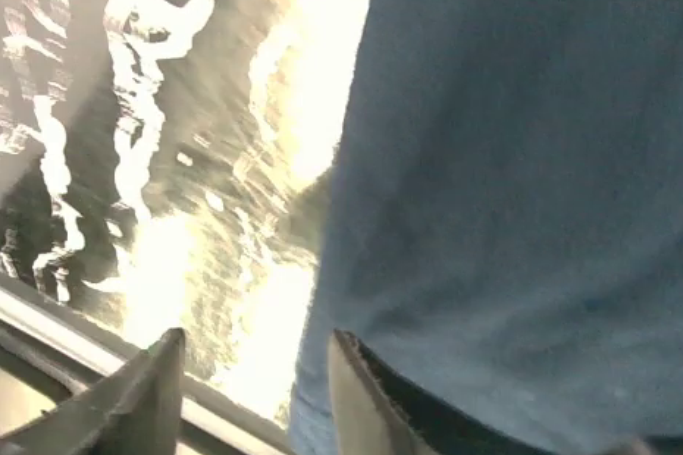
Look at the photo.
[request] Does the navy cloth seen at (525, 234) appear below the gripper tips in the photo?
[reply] no
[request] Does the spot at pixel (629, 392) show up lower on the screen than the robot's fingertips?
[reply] yes
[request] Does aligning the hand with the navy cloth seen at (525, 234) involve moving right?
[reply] yes
